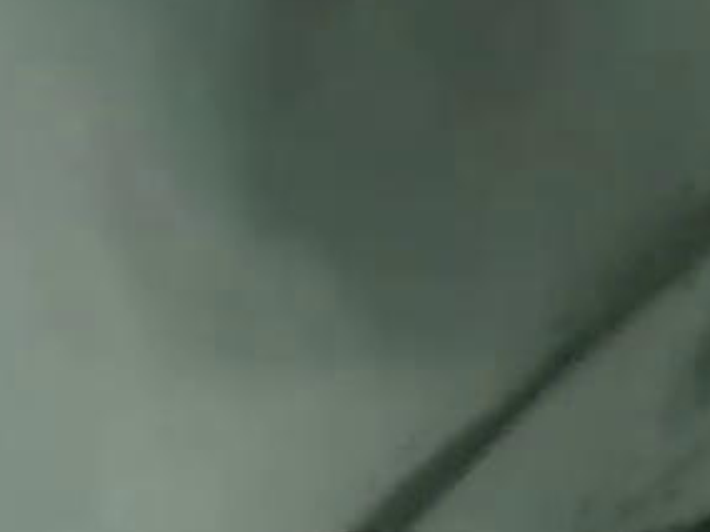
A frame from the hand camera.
The distance from the camera to the surface at x=603, y=43 is 15.0cm.
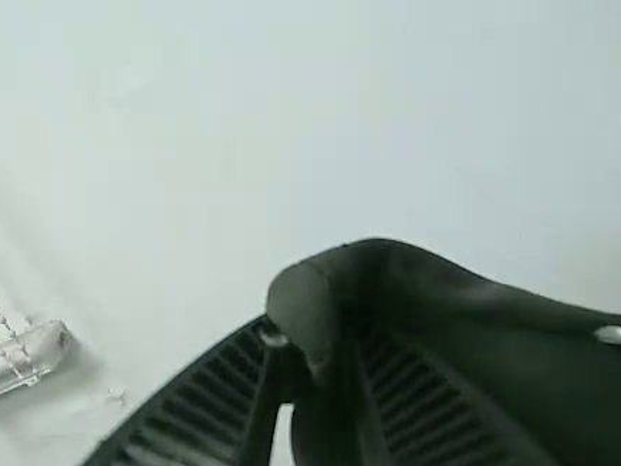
The distance from the camera to the surface at x=26, y=385 is 62.9cm.
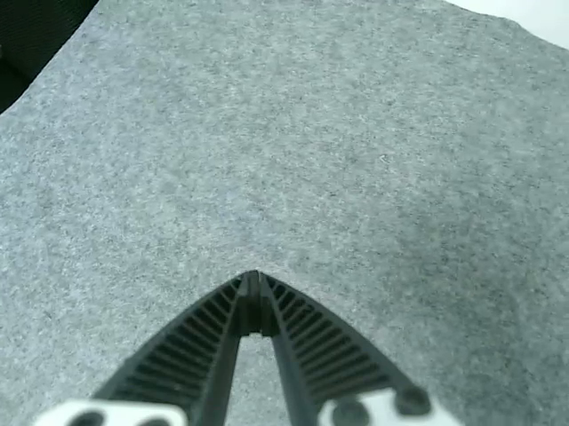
The distance from the camera to the surface at x=144, y=296 is 32.6cm.
